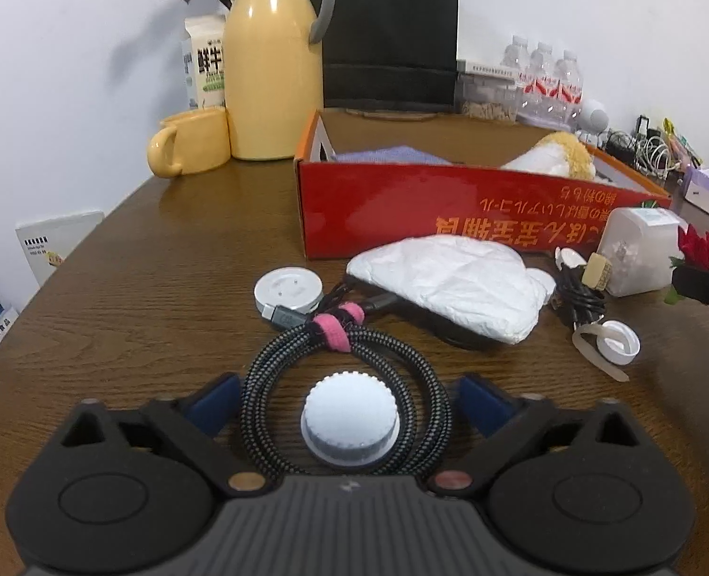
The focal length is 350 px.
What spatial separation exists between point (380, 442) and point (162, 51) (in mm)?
788

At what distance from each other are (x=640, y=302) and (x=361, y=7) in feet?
1.830

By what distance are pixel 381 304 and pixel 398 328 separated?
2.0cm

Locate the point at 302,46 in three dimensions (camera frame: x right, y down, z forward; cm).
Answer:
(-6.5, -30.5, 36.5)

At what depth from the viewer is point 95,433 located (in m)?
0.071

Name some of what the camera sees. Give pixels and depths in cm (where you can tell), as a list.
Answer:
- clear plastic container (636,250)
- box (448,212): 22.2 cm
- yellow thermos (273,70): 37.1 cm
- mug (192,141): 39.2 cm
- pink strap (334,325): 16.4 cm
- black bag (391,42): 47.1 cm

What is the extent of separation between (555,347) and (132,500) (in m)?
0.204

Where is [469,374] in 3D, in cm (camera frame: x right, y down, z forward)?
(4.8, 3.6, 13.9)

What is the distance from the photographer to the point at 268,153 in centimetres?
43.3

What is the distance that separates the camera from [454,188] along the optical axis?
211mm

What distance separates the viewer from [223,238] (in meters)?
0.274

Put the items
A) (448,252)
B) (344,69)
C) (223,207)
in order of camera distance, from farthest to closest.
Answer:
(344,69)
(223,207)
(448,252)

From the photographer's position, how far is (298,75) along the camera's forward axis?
0.387 metres

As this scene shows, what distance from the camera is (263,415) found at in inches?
5.19

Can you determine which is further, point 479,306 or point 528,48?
point 528,48

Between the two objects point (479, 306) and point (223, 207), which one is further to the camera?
point (223, 207)

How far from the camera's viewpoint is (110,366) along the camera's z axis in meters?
0.162

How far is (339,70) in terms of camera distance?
0.498m
